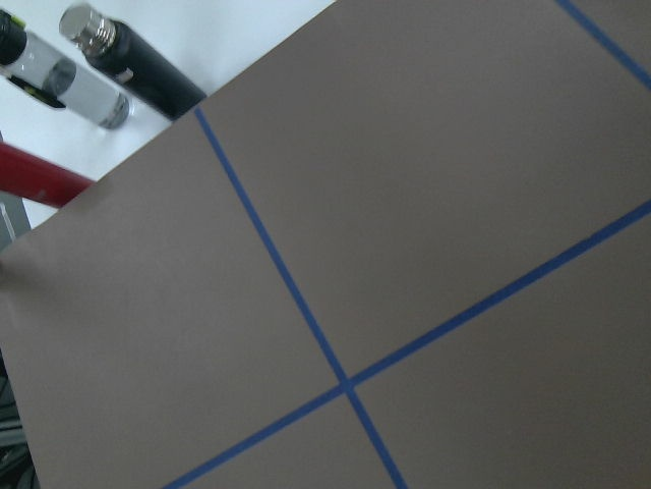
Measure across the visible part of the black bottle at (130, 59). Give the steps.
True size ≈ 5.5 cm
Opposite edges: (114, 79), (145, 42)
Size in pixels = √((145 - 114)² + (79 - 42)²) = 48 px
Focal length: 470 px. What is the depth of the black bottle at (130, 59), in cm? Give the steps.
Depth = focal length · true size / size in pixels = 470 · 5.5 / 48 = 53.9 cm
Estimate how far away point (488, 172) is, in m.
0.428
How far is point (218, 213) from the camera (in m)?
0.506
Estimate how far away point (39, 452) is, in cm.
52.8
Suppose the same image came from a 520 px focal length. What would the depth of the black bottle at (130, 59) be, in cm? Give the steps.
Depth = focal length · true size / size in pixels = 520 · 5.5 / 48 = 59.6 cm
